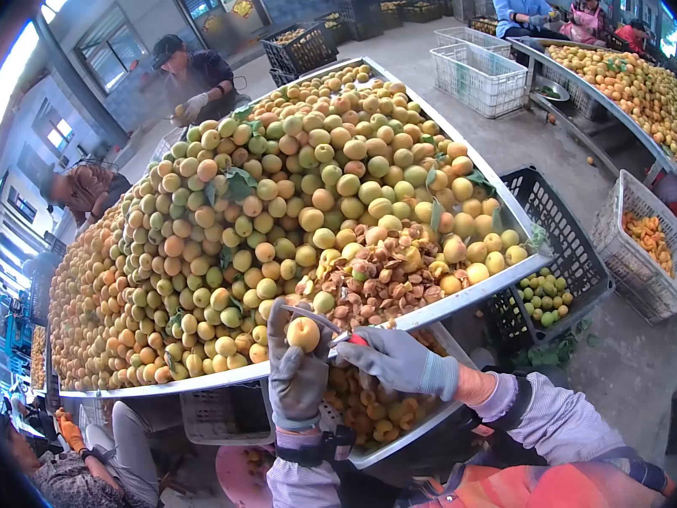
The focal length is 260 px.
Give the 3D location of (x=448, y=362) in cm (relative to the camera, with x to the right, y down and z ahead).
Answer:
(11.7, 11.8, 24.6)

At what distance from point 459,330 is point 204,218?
775mm

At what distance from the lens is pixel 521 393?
207 mm

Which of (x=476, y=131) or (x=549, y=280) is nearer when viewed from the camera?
(x=549, y=280)

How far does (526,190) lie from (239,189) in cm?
85.3

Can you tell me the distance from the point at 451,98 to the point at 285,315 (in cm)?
160.0

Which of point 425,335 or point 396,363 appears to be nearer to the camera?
point 396,363

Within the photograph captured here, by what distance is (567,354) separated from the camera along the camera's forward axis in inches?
22.60

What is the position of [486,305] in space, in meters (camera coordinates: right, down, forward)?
(0.473, 0.168, 0.729)

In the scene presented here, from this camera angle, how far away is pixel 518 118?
1.138 metres

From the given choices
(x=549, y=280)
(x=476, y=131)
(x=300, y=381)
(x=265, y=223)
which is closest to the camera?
(x=300, y=381)

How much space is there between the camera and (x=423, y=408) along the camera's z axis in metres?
0.498

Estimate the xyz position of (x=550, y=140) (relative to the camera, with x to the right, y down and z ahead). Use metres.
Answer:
(1.157, -0.637, 0.972)

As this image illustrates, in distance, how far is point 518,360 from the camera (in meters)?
0.635

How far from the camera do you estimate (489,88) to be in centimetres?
98.8

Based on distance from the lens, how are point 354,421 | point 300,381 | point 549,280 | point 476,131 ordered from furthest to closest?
1. point 476,131
2. point 549,280
3. point 354,421
4. point 300,381

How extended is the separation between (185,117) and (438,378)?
1250 millimetres

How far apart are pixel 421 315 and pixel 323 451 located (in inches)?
9.67

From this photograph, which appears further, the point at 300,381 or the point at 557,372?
the point at 557,372

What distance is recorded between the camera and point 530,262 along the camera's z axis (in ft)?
1.134

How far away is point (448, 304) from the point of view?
0.362m

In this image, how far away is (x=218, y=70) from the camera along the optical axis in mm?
955

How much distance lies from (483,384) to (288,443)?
25.2 cm
